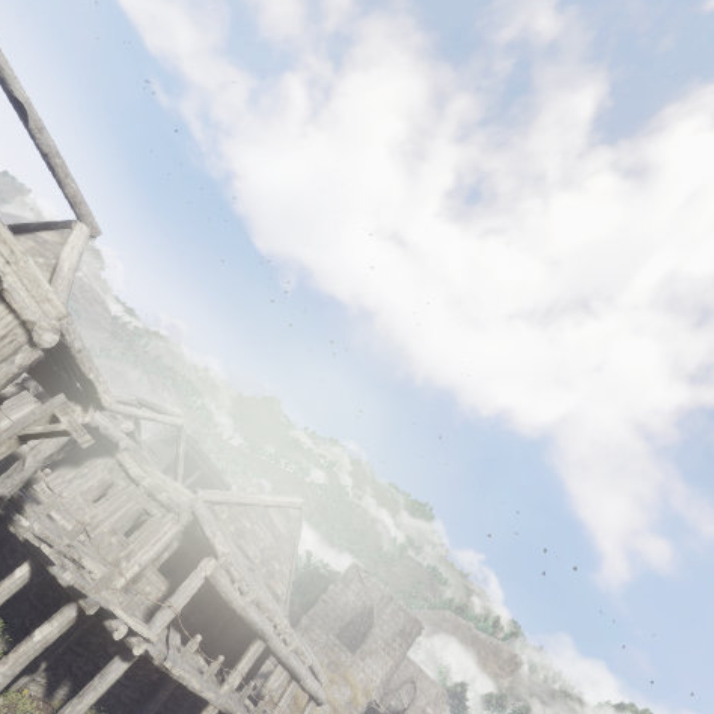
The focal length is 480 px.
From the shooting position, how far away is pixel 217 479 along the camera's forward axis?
38565 mm

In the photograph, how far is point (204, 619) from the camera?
16220mm

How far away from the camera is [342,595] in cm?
3166

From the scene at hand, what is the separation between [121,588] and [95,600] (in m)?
3.33

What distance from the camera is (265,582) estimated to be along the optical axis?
18.9 meters

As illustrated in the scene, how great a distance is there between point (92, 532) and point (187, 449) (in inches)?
950

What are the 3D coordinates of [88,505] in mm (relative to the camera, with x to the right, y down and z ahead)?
(-8801, 4889, 15816)

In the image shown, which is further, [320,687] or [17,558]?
[320,687]

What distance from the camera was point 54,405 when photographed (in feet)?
27.6

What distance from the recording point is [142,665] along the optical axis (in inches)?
580

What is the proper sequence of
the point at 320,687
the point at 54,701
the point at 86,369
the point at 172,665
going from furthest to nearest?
the point at 320,687 → the point at 54,701 → the point at 172,665 → the point at 86,369

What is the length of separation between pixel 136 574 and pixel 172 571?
1699 mm

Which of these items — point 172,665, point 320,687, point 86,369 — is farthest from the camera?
point 320,687

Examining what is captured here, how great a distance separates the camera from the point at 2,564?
577 inches

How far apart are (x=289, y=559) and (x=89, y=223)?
14.2 m

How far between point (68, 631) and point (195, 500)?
4.39m

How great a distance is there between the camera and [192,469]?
4008cm

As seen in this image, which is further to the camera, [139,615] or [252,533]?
[252,533]

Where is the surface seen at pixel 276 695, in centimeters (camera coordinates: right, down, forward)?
(-476, 1998, 2811)

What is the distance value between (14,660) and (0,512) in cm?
472

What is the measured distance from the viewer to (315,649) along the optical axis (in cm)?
2963

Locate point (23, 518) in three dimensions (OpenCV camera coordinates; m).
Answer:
(-8.52, 4.16, 12.36)

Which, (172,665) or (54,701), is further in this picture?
(54,701)
